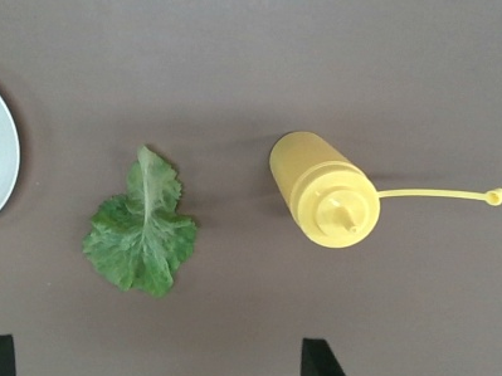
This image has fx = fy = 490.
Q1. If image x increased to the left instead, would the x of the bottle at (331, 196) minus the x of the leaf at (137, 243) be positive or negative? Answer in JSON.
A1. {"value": "negative"}

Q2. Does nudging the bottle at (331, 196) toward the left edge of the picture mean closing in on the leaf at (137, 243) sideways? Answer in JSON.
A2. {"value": "yes"}

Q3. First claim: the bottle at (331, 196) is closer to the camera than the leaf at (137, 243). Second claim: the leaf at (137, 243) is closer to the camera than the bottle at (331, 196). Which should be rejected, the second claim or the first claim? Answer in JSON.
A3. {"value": "the second claim"}

